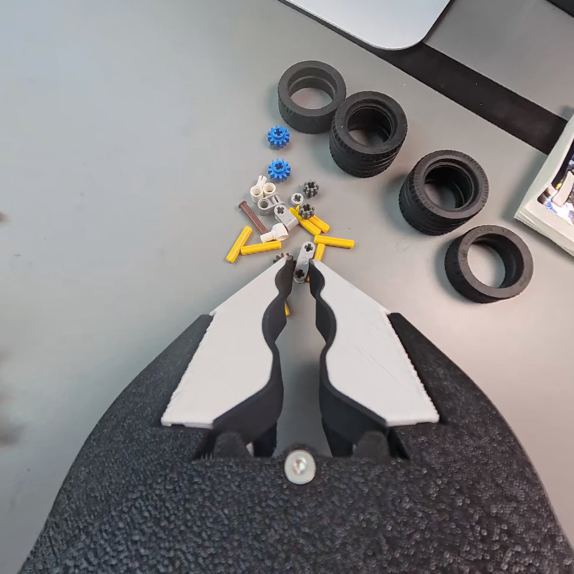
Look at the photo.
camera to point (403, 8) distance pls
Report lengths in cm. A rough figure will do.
It's roughly 20 centimetres from the lens.

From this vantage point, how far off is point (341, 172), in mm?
I'd estimate 175 millimetres.

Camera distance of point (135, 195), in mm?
Roughly 176 millimetres from the viewpoint.

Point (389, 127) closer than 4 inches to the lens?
No.

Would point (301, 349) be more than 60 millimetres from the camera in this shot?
Yes.

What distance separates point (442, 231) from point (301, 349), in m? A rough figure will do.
Looks like 0.11 metres.

